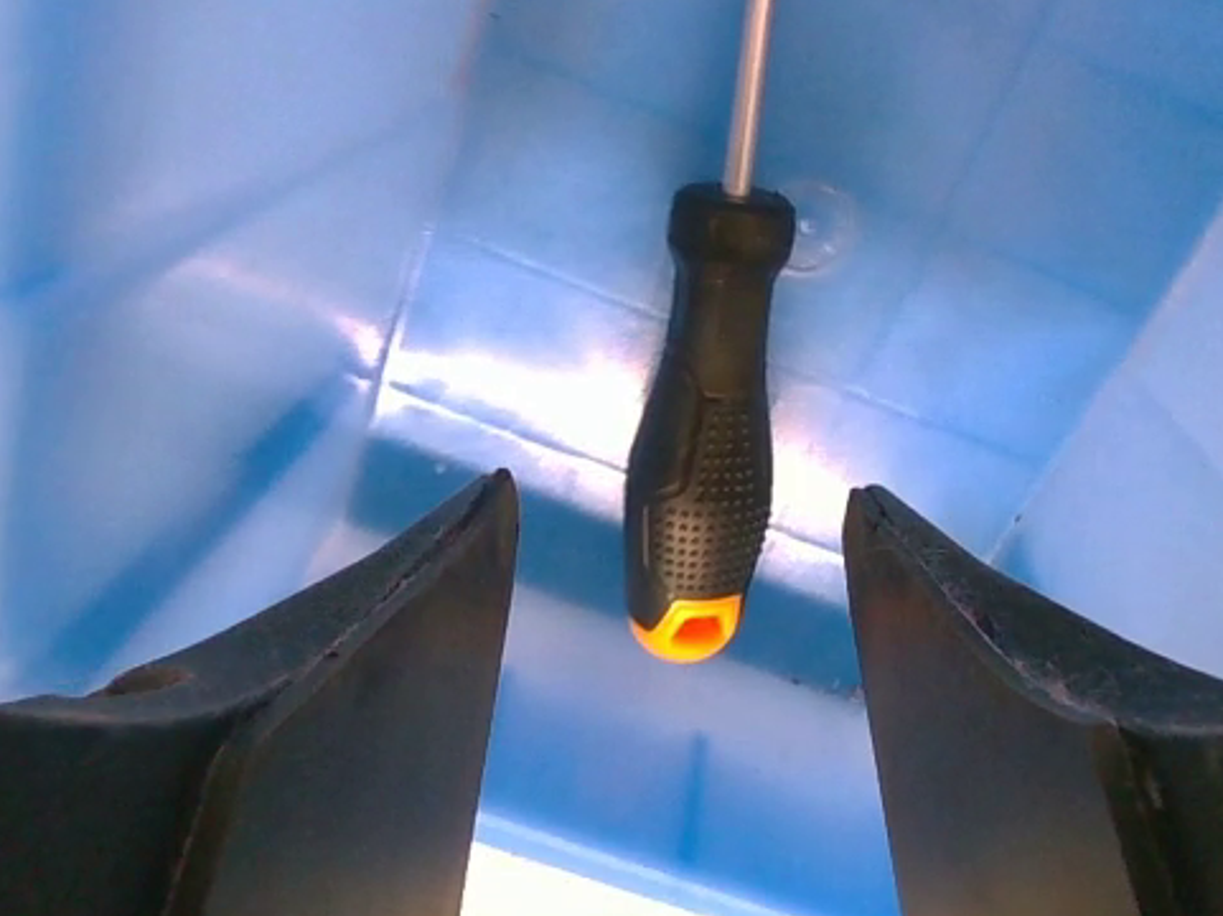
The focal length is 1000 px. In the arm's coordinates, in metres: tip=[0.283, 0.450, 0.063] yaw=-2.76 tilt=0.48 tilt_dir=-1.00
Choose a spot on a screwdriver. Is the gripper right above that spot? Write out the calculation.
Screwdriver: at (703, 449)
Spot straight below the gripper: (691, 440)
Offset right in the image ≈ 0.001 m
Offset up in the image ≈ -0.002 m
Image right, in the arm's axes = (cos(yaw), sin(yaw)) = (cos(-2.76), sin(-2.76)) = (-0.928, -0.372)
Image up, in the arm's axes = (-sin(yaw), cos(yaw)) = (0.372, -0.928)
Move = offset right × image right + offset up × image up = 0.001 × (-0.928, -0.372) + (-0.002) × (0.372, -0.928) = (-0.002, 0.001) m
Goal = tip + move = (0.283, 0.450) + (-0.002, 0.001) = (0.281, 0.451) m
Distance to move = √((-0.002)² + 0.001²) = 0.002 m
Lined up (within 0.02 m)? 0.002 < 0.02, so yes
